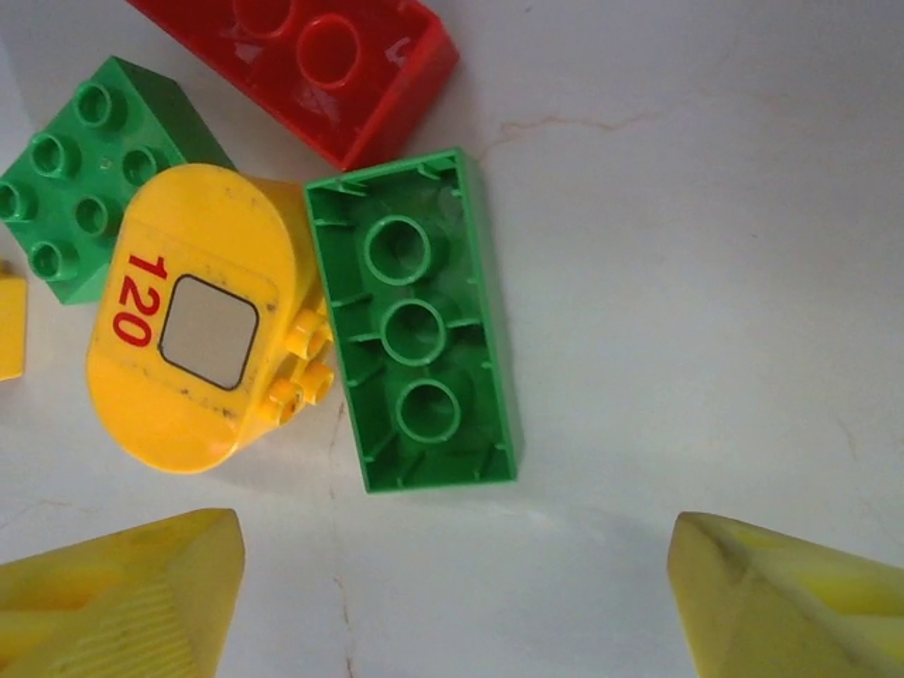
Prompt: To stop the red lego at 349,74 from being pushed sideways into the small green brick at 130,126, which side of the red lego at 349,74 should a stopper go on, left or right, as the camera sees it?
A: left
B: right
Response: A

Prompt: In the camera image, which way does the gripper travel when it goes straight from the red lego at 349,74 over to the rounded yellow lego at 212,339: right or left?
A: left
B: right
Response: A

